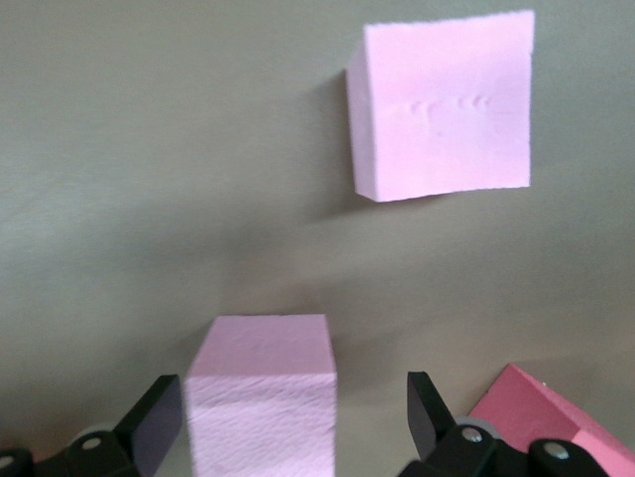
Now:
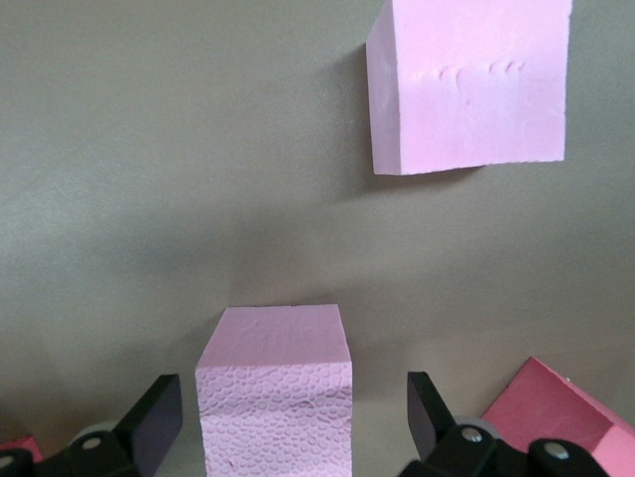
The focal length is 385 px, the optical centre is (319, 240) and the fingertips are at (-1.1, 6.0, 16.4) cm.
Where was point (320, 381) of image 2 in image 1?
[305, 391]
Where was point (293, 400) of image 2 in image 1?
[278, 409]
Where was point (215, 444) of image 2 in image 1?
[205, 449]
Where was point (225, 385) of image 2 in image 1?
[216, 393]
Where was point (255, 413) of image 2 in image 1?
[242, 420]
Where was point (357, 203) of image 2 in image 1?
[340, 221]
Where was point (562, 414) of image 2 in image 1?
[536, 419]
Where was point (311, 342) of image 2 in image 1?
[297, 352]
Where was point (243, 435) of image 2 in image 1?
[231, 441]
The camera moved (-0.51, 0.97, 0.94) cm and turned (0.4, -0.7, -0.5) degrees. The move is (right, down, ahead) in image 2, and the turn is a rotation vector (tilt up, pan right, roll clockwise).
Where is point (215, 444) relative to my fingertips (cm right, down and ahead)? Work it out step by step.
Match in image 1: (205, 449)
Lens distortion: small
Corrected for the turn = (205, 449) rotated by (-0.4, 0.7, 0.5) degrees = (208, 451)
Parallax in x = 208 - 215 = -7 px, too small to triangulate
Depth ≈ 14.9 cm
Right of the camera = (x - centre x) * depth / focal length = (215 - 319) * 14.9 / 385 = -4.0 cm
Down from the camera = (y - centre y) * depth / focal length = (444 - 240) * 14.9 / 385 = 7.9 cm
From the fingertips = (right, down, depth) - fingertips = (-4.0, 7.9, 14.9) - (-1.1, 6.0, 16.4) = (-2.9, 1.9, -1.5) cm
Between the fingers? maybe
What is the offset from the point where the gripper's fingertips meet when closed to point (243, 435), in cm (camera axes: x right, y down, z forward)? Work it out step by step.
Match in image 1: (231, 441)
Lens distortion: small
Corrected for the turn = (231, 441) rotated by (-0.4, 0.7, 0.5) degrees = (234, 443)
Parallax in x = 234 - 243 = -9 px, too small to triangulate
Depth ≈ 14.8 cm
Right of the camera = (x - centre x) * depth / focal length = (243 - 319) * 14.8 / 385 = -2.9 cm
Down from the camera = (y - centre y) * depth / focal length = (435 - 240) * 14.8 / 385 = 7.5 cm
From the fingertips = (right, down, depth) - fingertips = (-2.9, 7.5, 14.8) - (-1.1, 6.0, 16.4) = (-1.8, 1.5, -1.6) cm
Between the fingers? maybe
